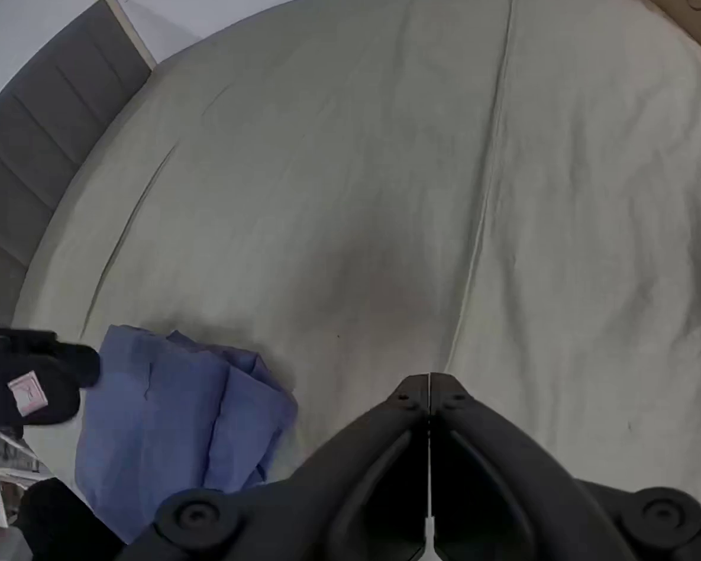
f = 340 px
what is distance of point 569,428 to the camera
A) 10.6 cm B) 26.2 cm C) 16.6 cm D) 6.7 cm
C)
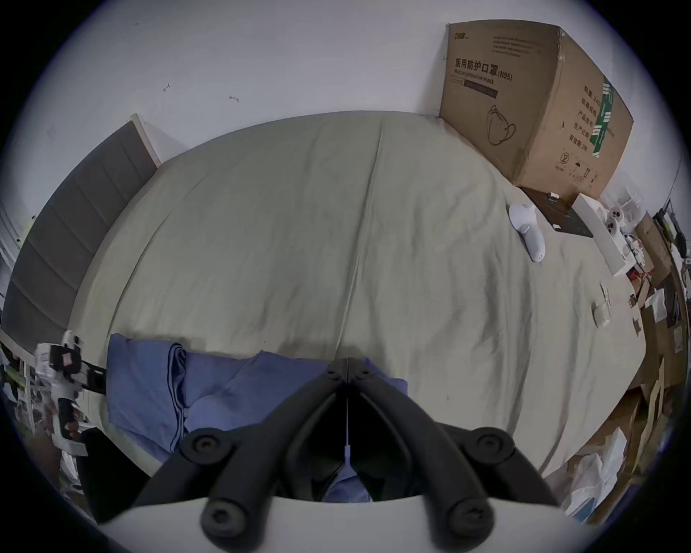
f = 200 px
what is distance of point 285,346 to the camera
A) 21.3 cm B) 38.4 cm C) 69.0 cm D) 124.0 cm
A)
